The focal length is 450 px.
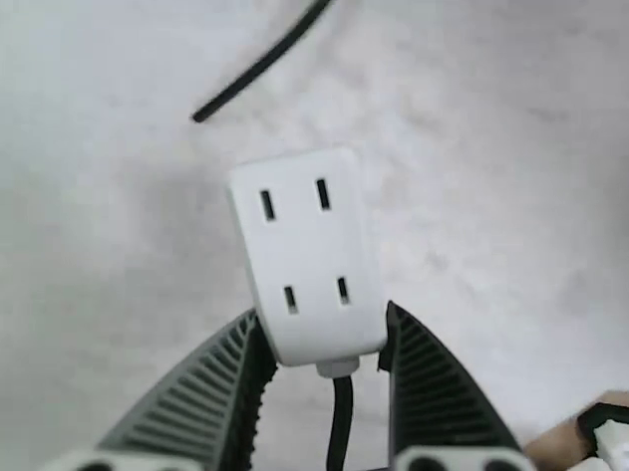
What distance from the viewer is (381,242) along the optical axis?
0.17 metres

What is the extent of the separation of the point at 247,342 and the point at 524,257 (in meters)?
0.12

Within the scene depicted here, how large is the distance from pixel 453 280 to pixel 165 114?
12.4 cm

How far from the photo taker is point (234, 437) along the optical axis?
0.275 feet

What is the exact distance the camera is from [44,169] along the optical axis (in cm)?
15.7

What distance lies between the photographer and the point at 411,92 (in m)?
0.15

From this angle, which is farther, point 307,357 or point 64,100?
point 64,100

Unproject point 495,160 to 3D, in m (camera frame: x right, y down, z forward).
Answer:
(0.064, -0.026, 0.161)

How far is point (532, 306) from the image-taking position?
0.19m

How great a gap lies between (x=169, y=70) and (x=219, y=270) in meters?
0.07

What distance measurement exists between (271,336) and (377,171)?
80mm

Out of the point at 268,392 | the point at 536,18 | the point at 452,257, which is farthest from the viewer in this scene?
the point at 268,392

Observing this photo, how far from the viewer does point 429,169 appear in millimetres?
161

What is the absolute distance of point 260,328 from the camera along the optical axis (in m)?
0.11

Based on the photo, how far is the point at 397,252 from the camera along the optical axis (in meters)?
0.17

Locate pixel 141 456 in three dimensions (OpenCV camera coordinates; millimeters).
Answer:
(-29, 36, 75)

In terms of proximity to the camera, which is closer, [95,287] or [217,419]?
[217,419]
